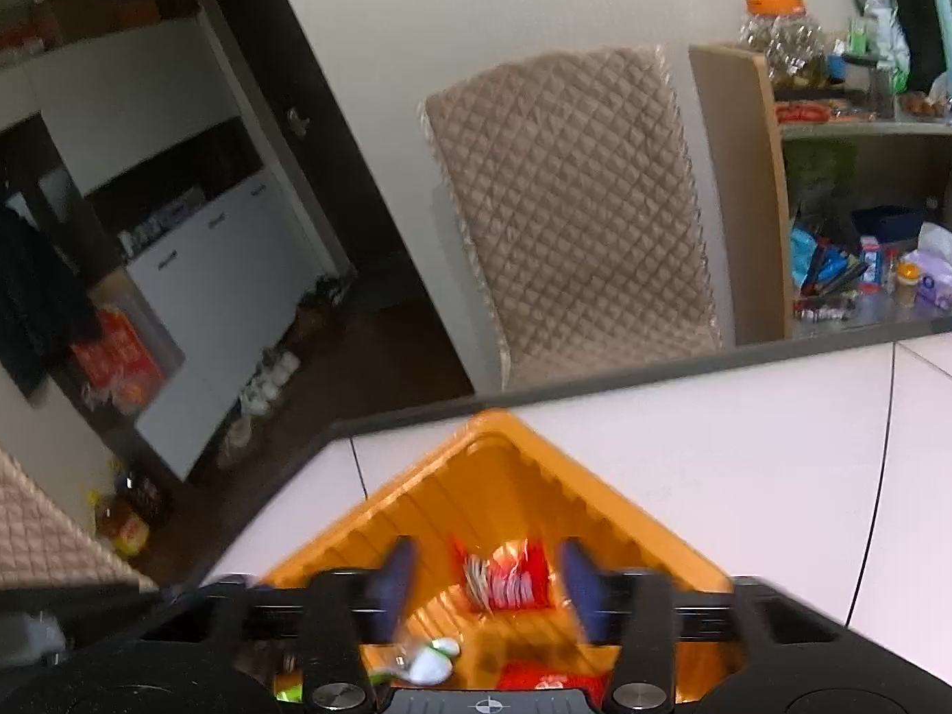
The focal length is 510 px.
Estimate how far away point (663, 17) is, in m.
0.72
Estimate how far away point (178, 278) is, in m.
1.86
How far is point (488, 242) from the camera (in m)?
0.89
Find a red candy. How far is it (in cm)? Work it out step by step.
Location: (502, 584)
Opposite edges: (460, 576), (549, 573)
Apparent size = √((549 − 460)² + (576 − 573)²) = 89 px
Actual size ≈ 4.8 cm
Distance = focal length × actual size / apparent size = 510 × 4.8 / 89 = 27.5 cm
